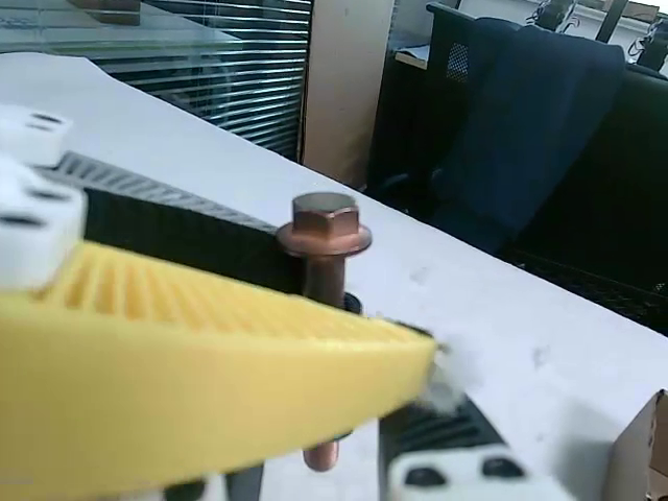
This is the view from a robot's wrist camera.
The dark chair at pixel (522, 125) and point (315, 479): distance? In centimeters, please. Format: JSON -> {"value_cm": 39.6}
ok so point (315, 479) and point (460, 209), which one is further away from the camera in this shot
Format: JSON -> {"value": "point (460, 209)"}
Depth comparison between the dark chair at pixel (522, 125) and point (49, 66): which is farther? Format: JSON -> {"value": "point (49, 66)"}
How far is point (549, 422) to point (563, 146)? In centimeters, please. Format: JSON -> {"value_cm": 29.6}
